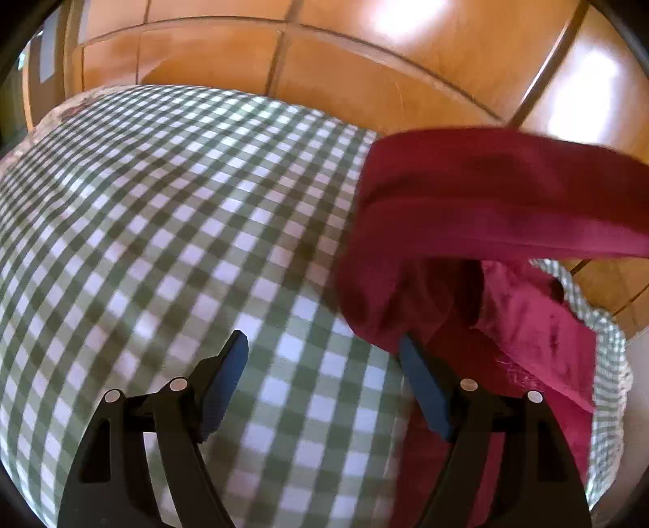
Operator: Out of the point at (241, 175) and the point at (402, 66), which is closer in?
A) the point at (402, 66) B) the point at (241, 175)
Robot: B)
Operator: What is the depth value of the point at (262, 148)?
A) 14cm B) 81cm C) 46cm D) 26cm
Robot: D)
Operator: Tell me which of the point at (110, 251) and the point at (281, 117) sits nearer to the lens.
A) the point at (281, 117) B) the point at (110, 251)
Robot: B)
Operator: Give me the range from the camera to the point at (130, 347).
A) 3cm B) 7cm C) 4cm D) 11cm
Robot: D)
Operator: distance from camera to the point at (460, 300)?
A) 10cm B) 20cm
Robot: B)
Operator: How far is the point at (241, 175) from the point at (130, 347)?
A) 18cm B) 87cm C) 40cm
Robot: A)
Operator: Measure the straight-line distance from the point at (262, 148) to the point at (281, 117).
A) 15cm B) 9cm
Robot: B)
